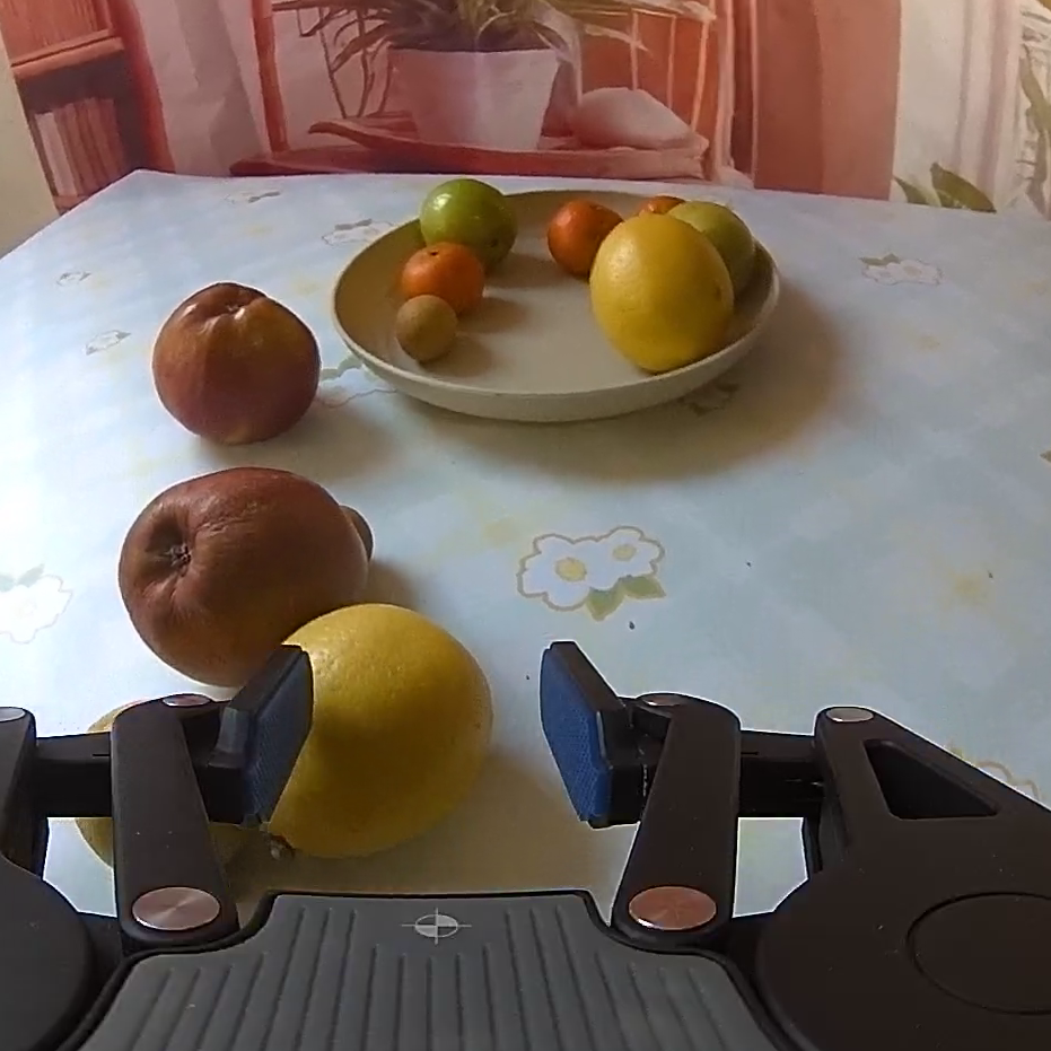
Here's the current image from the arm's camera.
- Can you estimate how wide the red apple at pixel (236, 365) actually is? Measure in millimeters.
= 65
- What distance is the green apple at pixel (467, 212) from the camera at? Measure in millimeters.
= 392
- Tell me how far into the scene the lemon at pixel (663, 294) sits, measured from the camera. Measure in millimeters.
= 297
